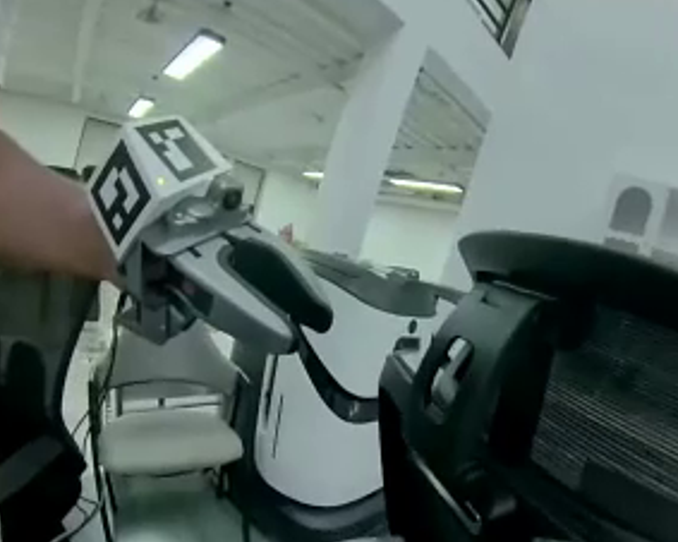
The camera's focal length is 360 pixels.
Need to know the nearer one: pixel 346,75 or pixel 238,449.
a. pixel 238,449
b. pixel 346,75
a. pixel 238,449
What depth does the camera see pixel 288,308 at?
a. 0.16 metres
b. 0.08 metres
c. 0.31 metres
c. 0.31 metres
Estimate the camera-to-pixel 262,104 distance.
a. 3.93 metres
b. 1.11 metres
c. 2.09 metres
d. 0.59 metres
a. 3.93 metres
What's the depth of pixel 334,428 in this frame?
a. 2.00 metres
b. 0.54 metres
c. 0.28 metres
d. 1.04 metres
d. 1.04 metres
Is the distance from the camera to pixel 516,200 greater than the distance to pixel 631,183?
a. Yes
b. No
a. Yes
